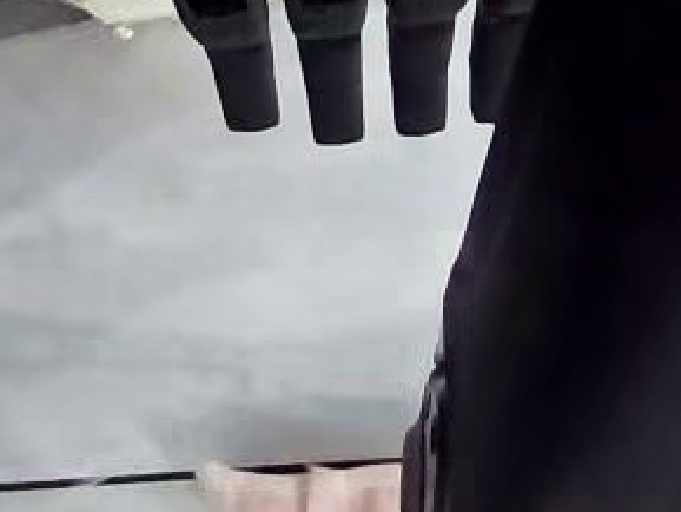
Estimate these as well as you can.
Q: Report the depth difference of the surface at (97, 112) with respect to the surface at (472, 454). Give it in m. Round it.
A: 0.27m
Q: What's the depth of the surface at (411, 10) in this frame in m? Round it.
A: 0.12m
Q: Work out whether the surface at (260, 178) or the surface at (536, 421) is the more distant one.
A: the surface at (260, 178)
Q: Estimate the camera's range to the surface at (276, 234). Give it in m. Round it.
A: 0.32m
Q: Find the depth of the surface at (613, 272). Give it in m. Round it.
A: 0.05m
Q: Checking: how far is the surface at (472, 454) from the surface at (97, 112) in m? Round it.
A: 0.31m
